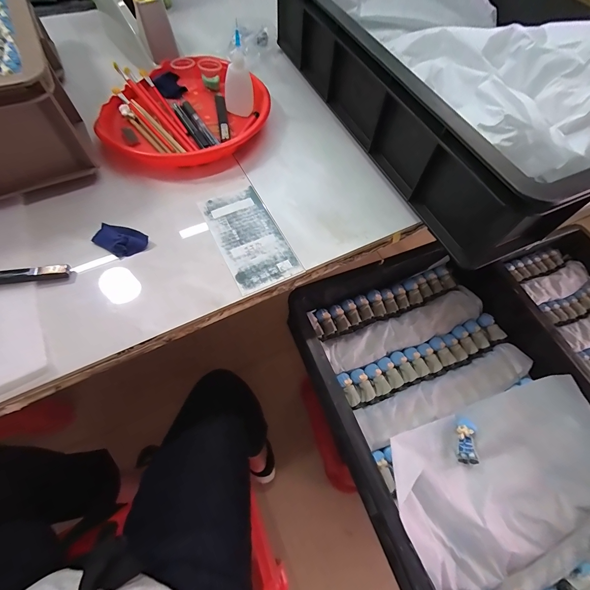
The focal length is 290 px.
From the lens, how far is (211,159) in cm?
41.2

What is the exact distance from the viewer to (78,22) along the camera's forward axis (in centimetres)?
66.4

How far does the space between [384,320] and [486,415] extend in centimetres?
22.0

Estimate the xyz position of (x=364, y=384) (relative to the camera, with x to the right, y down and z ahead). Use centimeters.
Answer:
(11.9, 15.3, 49.9)

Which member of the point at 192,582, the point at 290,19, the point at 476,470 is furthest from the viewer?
the point at 290,19

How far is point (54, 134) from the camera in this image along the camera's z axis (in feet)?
1.104

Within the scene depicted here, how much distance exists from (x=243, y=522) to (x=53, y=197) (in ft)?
1.645

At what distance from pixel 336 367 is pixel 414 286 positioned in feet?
0.780

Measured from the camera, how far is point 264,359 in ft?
3.347

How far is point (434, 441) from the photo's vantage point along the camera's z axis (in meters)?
0.449

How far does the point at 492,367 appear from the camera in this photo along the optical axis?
51.1 cm

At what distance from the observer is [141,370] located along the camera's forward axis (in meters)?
0.902

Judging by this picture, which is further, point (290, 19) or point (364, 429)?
point (290, 19)

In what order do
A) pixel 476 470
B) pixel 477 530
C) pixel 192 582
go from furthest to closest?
pixel 476 470, pixel 477 530, pixel 192 582

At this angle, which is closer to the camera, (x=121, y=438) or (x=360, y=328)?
(x=360, y=328)

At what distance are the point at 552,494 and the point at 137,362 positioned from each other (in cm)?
97.7

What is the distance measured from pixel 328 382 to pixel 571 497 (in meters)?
0.391

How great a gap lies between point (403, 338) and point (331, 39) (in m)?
0.478

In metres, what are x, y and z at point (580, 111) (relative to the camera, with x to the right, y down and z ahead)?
(0.329, -0.212, 0.338)

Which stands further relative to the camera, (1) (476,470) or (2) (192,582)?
(1) (476,470)

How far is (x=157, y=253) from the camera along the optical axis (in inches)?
14.01

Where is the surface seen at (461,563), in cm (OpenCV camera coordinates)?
(22.0, 35.6, 38.7)

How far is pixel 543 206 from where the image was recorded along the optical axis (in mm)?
256
